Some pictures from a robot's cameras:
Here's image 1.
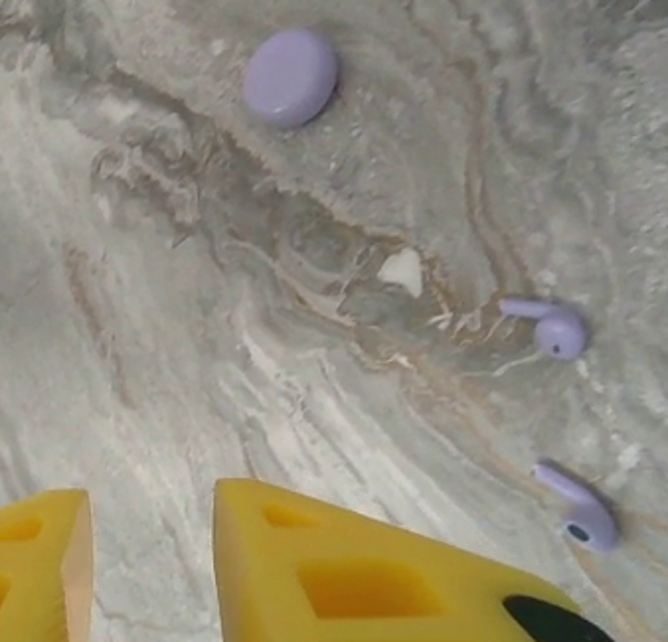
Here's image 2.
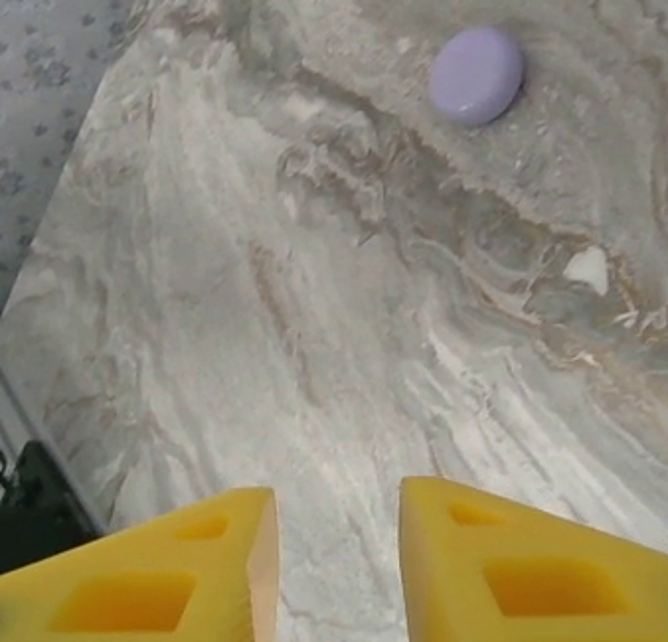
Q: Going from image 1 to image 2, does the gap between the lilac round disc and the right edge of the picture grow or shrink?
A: shrink
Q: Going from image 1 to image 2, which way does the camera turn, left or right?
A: left
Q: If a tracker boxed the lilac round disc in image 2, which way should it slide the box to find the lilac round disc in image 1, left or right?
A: left
